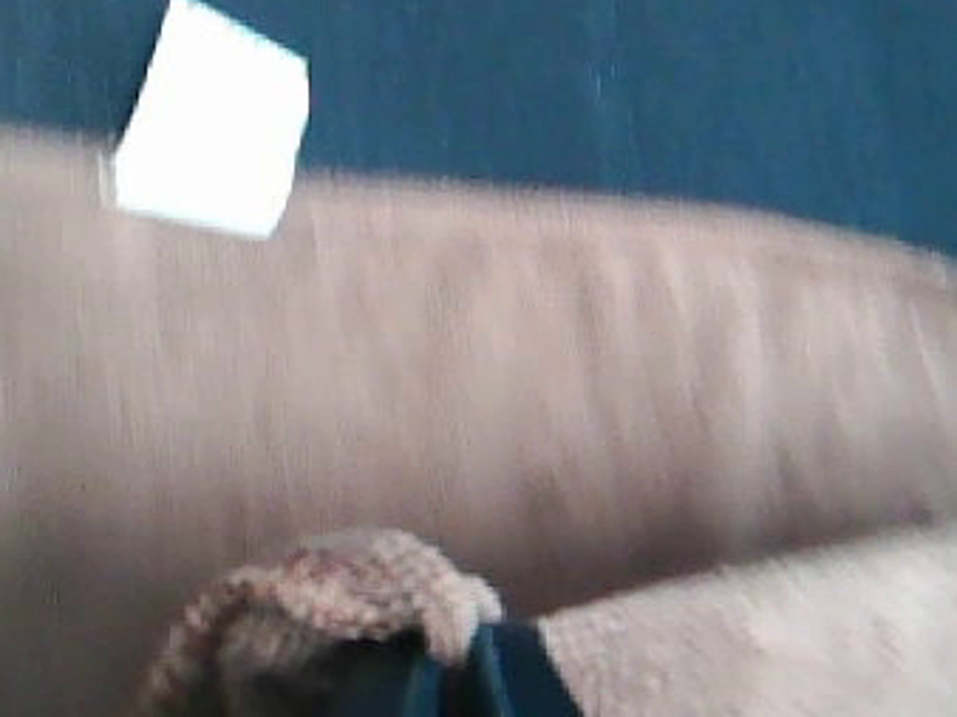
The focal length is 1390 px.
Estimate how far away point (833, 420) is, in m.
0.331
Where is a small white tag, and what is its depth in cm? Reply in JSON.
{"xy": [210, 140], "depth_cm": 24.5}
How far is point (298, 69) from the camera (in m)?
0.262
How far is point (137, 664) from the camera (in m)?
0.210
